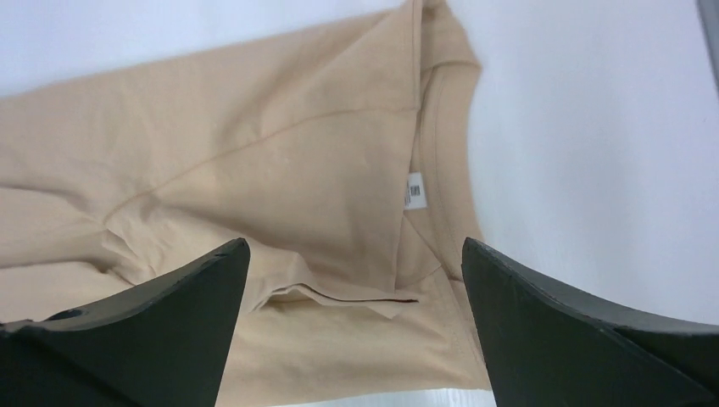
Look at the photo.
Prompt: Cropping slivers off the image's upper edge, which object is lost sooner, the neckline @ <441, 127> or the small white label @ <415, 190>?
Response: The neckline

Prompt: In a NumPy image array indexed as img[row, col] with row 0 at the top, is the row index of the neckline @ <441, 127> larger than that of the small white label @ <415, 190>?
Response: No

